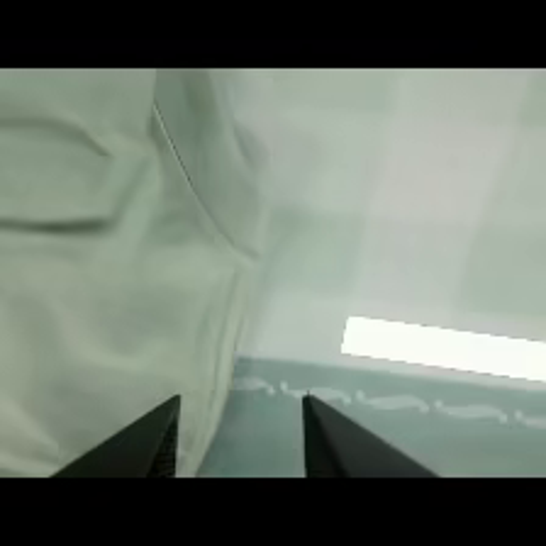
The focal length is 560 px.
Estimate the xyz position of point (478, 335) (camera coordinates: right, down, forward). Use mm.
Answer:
(100, 13, 231)

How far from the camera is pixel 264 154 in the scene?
197 mm

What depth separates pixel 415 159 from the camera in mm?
192

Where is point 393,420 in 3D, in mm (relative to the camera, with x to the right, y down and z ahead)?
(75, 56, 267)

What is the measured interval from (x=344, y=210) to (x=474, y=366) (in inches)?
3.71

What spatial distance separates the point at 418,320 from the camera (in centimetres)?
23.0

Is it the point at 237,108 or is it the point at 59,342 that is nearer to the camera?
the point at 237,108

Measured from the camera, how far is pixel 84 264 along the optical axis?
0.787 ft

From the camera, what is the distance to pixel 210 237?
0.220m

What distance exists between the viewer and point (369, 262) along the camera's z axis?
217 millimetres

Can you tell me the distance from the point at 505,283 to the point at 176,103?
0.140m

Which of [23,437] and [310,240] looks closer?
[310,240]

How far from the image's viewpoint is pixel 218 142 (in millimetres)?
197

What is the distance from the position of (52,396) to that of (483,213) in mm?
221

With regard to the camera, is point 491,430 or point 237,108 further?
point 491,430

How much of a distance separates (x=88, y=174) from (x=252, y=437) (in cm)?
15.5

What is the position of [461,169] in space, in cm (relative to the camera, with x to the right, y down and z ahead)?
(7.7, -4.6, 19.2)

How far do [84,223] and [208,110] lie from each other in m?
0.071

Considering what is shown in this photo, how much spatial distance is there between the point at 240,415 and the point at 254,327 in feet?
0.192

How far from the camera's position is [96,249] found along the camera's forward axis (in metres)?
0.234

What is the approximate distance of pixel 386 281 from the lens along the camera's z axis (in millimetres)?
221
